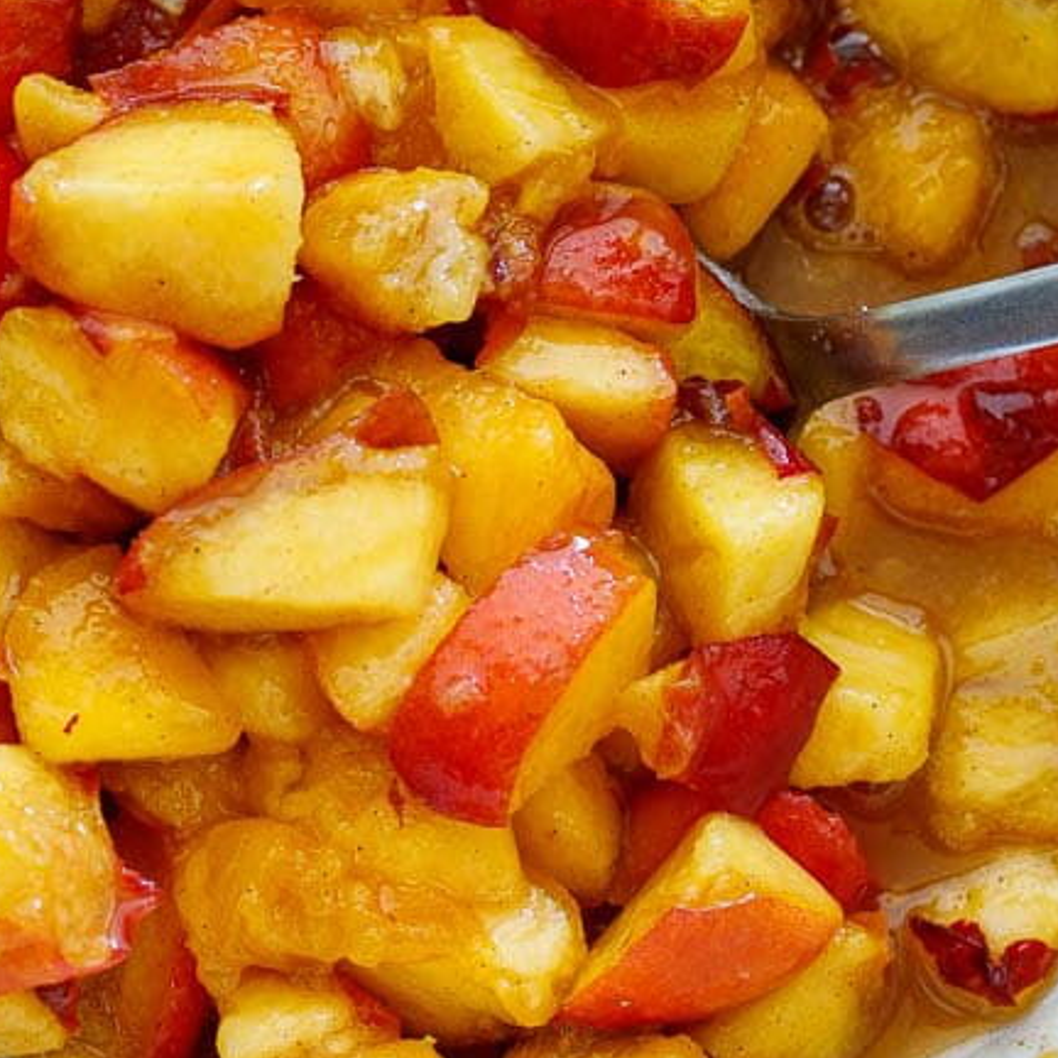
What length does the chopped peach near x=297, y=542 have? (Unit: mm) 33 millimeters end to end.
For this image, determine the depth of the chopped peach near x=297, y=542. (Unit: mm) Looks like 332 millimeters.
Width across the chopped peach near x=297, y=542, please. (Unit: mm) 17 millimeters or so.
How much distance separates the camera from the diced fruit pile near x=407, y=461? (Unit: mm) That's 337 millimeters.
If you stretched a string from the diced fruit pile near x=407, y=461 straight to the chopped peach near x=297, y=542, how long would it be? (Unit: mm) Somewhere around 15 millimeters.
